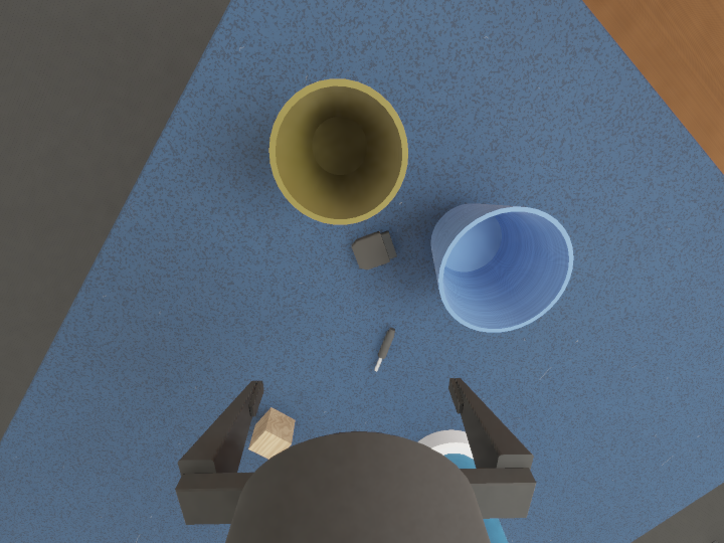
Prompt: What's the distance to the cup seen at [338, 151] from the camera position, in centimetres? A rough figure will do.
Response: About 27 cm.

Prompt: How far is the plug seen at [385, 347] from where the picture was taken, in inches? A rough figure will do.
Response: About 13 in.

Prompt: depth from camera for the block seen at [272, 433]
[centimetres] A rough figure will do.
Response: About 34 cm.

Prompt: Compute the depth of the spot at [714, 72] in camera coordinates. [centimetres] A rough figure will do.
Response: About 48 cm.

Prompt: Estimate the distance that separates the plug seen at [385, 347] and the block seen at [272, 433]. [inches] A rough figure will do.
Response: About 6 in.

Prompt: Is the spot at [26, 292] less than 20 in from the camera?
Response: No.

